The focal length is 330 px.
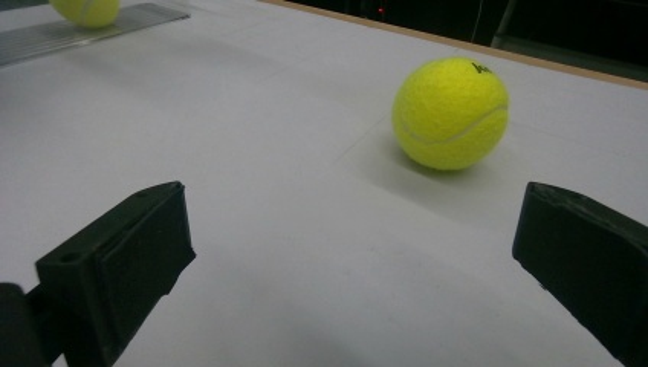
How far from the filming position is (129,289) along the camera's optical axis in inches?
2.51

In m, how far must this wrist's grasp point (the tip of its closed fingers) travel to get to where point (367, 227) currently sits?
0.07

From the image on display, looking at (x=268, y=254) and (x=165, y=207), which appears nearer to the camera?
(x=165, y=207)

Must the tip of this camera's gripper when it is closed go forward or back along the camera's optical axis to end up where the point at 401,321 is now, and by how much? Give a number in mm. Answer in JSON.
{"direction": "forward", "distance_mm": 25}

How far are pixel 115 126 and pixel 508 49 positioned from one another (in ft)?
5.06

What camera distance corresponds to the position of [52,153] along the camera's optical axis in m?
0.21

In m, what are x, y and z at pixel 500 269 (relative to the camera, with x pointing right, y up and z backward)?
(0.085, -0.042, -0.159)

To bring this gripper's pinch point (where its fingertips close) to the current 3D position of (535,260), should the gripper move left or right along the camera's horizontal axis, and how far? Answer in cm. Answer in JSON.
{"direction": "right", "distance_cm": 4.5}

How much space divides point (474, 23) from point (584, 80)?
50.04 inches

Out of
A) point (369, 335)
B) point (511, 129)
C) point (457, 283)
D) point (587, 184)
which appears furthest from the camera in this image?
point (511, 129)

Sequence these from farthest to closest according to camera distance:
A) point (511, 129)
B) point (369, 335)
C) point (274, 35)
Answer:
point (274, 35)
point (511, 129)
point (369, 335)

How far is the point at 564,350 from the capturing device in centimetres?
13.1

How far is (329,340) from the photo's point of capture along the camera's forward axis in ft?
0.43

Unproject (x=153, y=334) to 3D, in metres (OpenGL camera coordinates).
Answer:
(-0.066, -0.059, -0.129)

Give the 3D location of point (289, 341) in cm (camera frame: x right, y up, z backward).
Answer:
(-1.3, -6.2, -12.9)

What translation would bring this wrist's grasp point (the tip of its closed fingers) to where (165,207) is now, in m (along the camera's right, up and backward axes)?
(-0.045, 0.001, 0.036)

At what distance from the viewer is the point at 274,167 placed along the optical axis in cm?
21.0

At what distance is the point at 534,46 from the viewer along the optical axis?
1321 millimetres

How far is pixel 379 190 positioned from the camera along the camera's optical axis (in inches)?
7.79

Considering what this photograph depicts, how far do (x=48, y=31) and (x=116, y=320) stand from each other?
0.45 meters

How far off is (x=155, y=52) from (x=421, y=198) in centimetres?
30.8

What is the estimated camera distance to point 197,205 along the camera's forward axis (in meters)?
0.18

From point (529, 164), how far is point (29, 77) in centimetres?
40.7

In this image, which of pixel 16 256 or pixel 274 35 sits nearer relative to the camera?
pixel 16 256

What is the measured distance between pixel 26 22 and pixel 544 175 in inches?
21.69

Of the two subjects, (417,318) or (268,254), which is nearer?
(417,318)

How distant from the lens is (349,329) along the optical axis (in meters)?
0.13
